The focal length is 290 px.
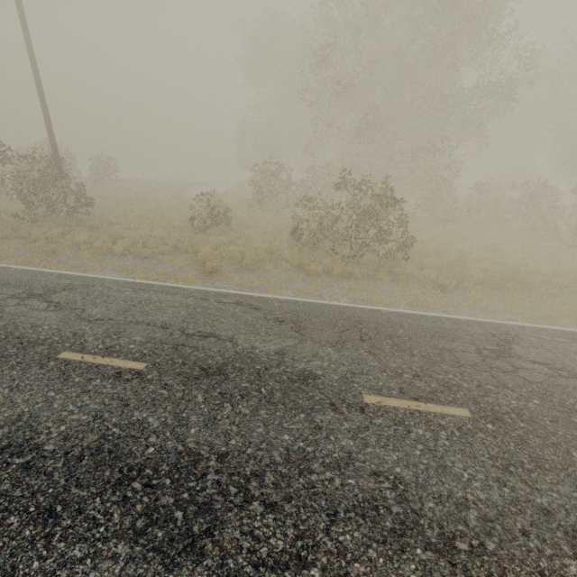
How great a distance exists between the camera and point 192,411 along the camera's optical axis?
4.62m

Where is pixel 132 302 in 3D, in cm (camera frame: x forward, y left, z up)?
(767, 413, -37)

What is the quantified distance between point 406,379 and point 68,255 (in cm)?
1234

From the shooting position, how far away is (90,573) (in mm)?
2902

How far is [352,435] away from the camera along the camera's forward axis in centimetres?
440

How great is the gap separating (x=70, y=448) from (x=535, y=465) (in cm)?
654

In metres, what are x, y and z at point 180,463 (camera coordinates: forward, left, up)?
(3.89, 1.45, -2.36)

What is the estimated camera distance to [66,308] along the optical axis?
23.5ft

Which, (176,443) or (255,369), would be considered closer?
(176,443)

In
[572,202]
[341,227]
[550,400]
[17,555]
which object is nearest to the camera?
[17,555]

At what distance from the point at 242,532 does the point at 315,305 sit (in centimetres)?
559

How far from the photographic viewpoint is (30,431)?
13.7 ft

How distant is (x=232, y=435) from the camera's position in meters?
4.30

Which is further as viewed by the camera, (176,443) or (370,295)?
(370,295)

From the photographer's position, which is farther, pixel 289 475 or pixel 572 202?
pixel 572 202

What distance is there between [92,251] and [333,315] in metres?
9.88

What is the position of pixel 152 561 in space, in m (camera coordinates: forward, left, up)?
(3.01, 1.41, -2.84)

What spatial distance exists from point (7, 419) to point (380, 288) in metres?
9.46

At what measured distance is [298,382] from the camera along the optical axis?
5305 millimetres

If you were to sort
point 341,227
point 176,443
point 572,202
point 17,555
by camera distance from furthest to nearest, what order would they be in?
point 572,202 > point 341,227 > point 176,443 > point 17,555

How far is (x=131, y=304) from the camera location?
7.57 meters
